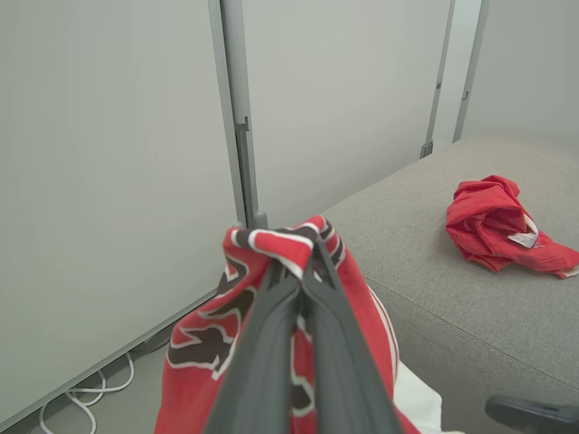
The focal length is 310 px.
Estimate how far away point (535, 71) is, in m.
1.110
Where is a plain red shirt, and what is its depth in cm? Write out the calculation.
Location: (499, 222)
Opposite edges: (458, 187), (540, 272)
Size in pixels = √((540 - 458)² + (272 - 187)²) = 118 px
True size ≈ 17.5 cm
Distance = focal length · true size / size in pixels = 310 · 17.5 / 118 = 46.0 cm
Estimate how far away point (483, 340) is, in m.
0.378
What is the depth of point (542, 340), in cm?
35.8
